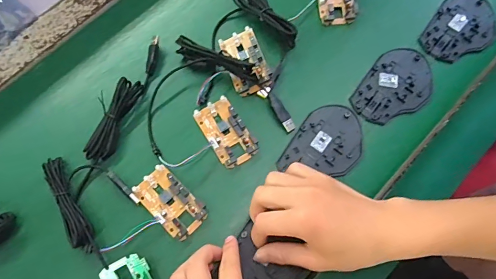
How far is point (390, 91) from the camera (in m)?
0.414
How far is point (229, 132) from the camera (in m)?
0.395
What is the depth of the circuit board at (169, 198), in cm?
38.6
